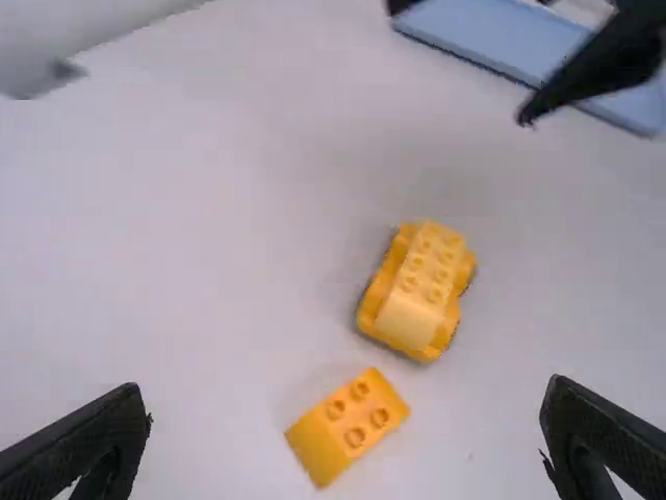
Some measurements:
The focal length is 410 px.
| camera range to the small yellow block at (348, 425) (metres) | 0.20 |
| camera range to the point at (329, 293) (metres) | 0.27 |
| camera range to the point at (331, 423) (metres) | 0.20 |
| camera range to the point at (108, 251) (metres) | 0.26 |
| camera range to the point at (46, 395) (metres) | 0.20 |
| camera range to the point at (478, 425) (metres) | 0.23 |
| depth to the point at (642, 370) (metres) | 0.28 |
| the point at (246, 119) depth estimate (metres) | 0.37 |
